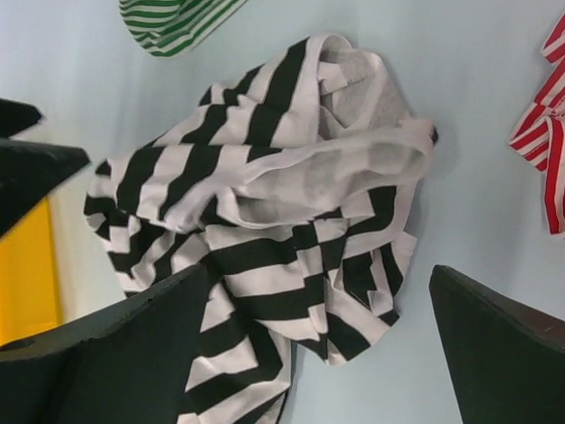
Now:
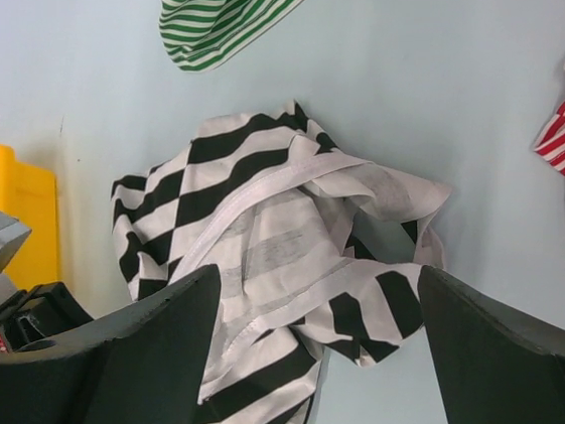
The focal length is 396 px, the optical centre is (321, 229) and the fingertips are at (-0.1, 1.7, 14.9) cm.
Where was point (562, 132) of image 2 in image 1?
[537, 124]
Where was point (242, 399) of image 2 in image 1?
[218, 393]
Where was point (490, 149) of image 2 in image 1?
[465, 142]
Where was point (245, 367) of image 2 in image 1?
[222, 361]
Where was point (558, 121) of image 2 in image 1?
[535, 111]
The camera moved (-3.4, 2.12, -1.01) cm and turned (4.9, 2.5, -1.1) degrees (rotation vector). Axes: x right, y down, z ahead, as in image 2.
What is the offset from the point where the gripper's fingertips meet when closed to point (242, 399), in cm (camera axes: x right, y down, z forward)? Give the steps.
In image 1: (218, 393)
Lens distortion: small
Without the rotation = (218, 393) rotated by (-4.9, -2.5, 1.1) degrees = (191, 434)
Shift in x = 191 − 242 = -51 px
Pixels from centre = 191 − 321 = -130 px
Depth = (focal length × move right − pixels from centre × move ahead) / shift = (396 × (-3.4) − (-130) × (-1.01)) / (-51) = (-1346.4 − 131.3) / (-51) = -1477.7 / (-51) = 29.0 cm
Right of the camera ≈ -5.9 cm
Down from the camera ≈ 12.6 cm
Offset = (right, down, depth) − fingertips = (-5.9, 12.6, 29.0) − (-0.1, 1.7, 14.9) = (-5.8, 10.9, 14.1) cm
If I closed now, would that point be between the fingertips? no
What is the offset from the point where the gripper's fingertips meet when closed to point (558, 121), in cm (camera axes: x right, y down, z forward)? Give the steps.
In image 1: (535, 111)
Lens distortion: small
Without the rotation = (535, 111) rotated by (-4.9, -2.5, 1.1) degrees = (511, 153)
Shift in x = 511 − 558 = -47 px
Pixels from centre = 511 − 321 = 190 px
Depth = (focal length × move right − pixels from centre × move ahead) / shift = (396 × (-3.4) − 190 × (-1.01)) / (-47) = (-1346.4 − (-191.9)) / (-47) = -1154.5 / (-47) = 24.6 cm
Right of the camera ≈ 14.9 cm
Down from the camera ≈ -6.8 cm
Offset = (right, down, depth) − fingertips = (14.9, -6.8, 24.6) − (-0.1, 1.7, 14.9) = (15.0, -8.5, 9.7) cm
If I closed now, would that point be between the fingertips? no
